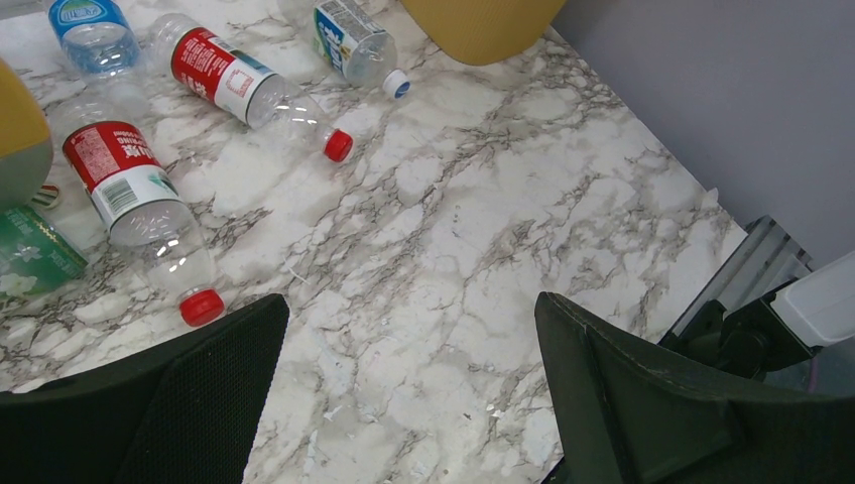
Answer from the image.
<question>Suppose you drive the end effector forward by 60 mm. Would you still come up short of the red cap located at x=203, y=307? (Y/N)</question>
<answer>Y</answer>
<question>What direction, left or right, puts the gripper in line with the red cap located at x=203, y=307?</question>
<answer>Left</answer>
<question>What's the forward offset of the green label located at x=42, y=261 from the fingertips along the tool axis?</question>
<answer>12.3 cm</answer>
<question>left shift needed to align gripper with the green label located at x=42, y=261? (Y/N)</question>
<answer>Y</answer>
